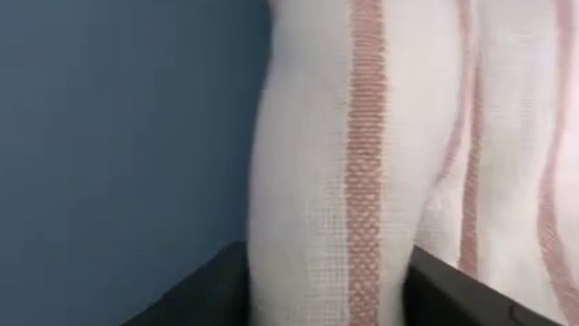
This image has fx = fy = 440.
What's the z-distance of the spot at (305, 313) from the camera?
A. 8.3 centimetres B. 13.0 centimetres C. 5.4 centimetres
A. 8.3 centimetres
what is distance of the spot at (25, 137) to the camera
A. 12.0 centimetres B. 6.4 centimetres
A. 12.0 centimetres
What's the camera depth reading for the spot at (255, 23)?
A. 14.2 centimetres B. 9.6 centimetres
A. 14.2 centimetres
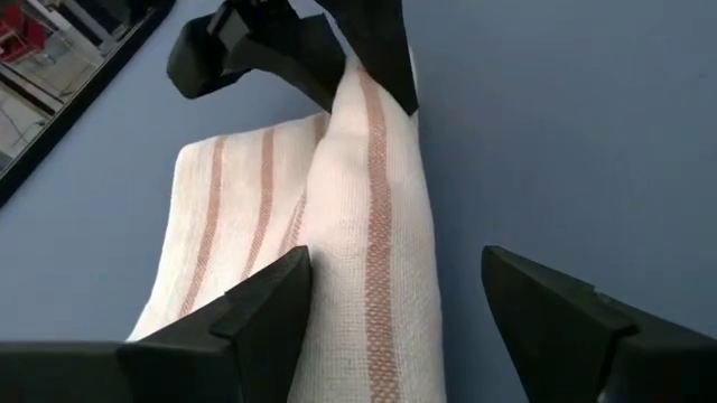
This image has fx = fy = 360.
What's the z-distance of the spot at (634, 116) from the camera?
A. 8.0 centimetres B. 4.7 centimetres C. 13.8 centimetres
C. 13.8 centimetres
what is distance of the spot at (584, 183) to the camera
A. 13.2 centimetres B. 18.5 centimetres
A. 13.2 centimetres
What's the camera depth reading for the spot at (430, 25)?
A. 23.0 centimetres B. 12.1 centimetres
A. 23.0 centimetres
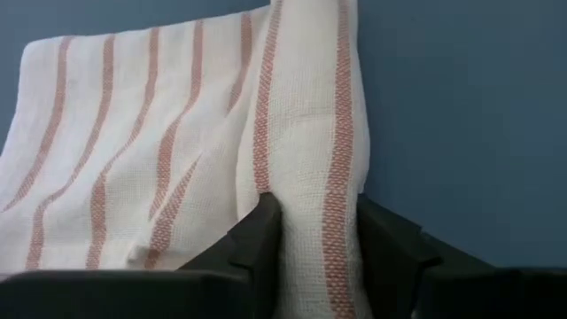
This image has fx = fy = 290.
What's the z-distance of the spot at (396, 140) from the camera?
A. 98.6 centimetres B. 13.2 centimetres C. 25.8 centimetres D. 50.4 centimetres
B. 13.2 centimetres
what is distance of the spot at (294, 287) to the camera
A. 2.3 centimetres B. 9.7 centimetres C. 4.7 centimetres
B. 9.7 centimetres
What's the camera depth reading for the spot at (366, 55)?
A. 15.2 centimetres B. 122.7 centimetres C. 30.5 centimetres D. 61.2 centimetres
A. 15.2 centimetres
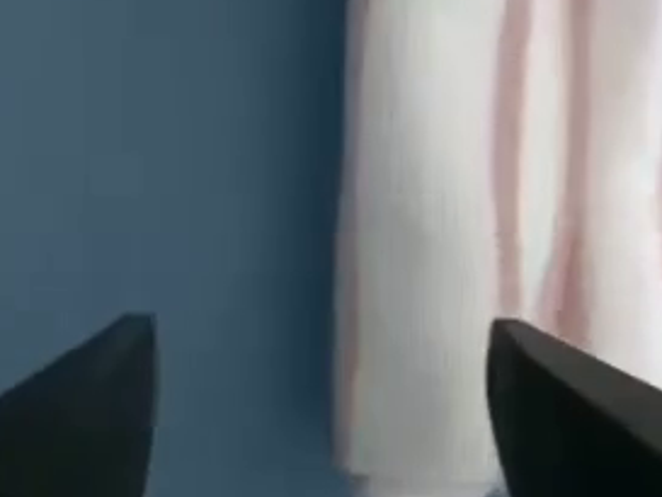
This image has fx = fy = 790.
What's the z-distance of the spot at (52, 27) from the camera?
A. 6.7 centimetres B. 15.2 centimetres C. 22.8 centimetres D. 10.0 centimetres
B. 15.2 centimetres
what is distance of the spot at (149, 401) to the camera
A. 9.7 centimetres B. 28.8 centimetres C. 16.7 centimetres
A. 9.7 centimetres
What's the camera depth reading for the spot at (103, 190)?
A. 9.9 centimetres B. 6.5 centimetres C. 15.3 centimetres
C. 15.3 centimetres
